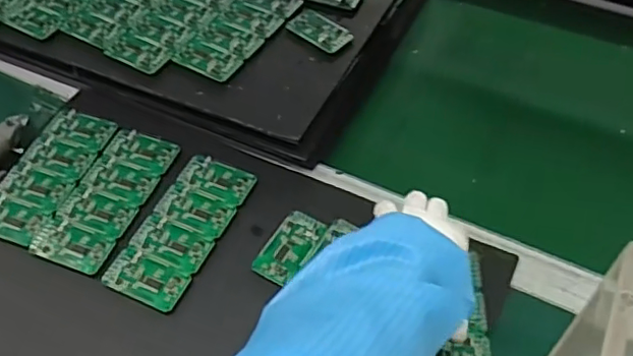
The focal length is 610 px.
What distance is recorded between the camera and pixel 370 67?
71.5cm

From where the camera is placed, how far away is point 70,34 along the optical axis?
0.720 m

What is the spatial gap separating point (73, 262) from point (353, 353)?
1.180 ft

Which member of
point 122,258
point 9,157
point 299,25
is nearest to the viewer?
point 122,258

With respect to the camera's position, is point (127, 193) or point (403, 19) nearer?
point (127, 193)

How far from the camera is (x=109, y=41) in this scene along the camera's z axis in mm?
706

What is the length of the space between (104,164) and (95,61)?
5.41 inches

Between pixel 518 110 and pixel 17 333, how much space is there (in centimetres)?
57.6

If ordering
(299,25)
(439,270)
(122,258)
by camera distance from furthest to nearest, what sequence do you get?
1. (299,25)
2. (122,258)
3. (439,270)

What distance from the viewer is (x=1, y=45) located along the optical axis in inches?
29.06

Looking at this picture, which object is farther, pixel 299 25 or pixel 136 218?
pixel 299 25

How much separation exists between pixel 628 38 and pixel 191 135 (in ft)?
1.997

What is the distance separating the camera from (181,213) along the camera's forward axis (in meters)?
0.594

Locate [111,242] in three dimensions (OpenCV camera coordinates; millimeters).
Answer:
(-193, 61, 574)

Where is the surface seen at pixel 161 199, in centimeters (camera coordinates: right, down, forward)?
(-15.4, 2.2, 60.6)

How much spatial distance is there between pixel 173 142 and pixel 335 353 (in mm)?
409

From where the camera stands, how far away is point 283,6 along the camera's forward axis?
736 mm

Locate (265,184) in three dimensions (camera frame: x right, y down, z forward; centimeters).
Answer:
(-5.1, 0.7, 61.2)

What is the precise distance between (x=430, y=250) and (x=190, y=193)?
0.945 feet

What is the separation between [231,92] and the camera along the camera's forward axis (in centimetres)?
65.6

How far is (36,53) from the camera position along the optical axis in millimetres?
719

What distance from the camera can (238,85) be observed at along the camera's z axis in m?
0.660

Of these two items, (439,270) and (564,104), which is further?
(564,104)
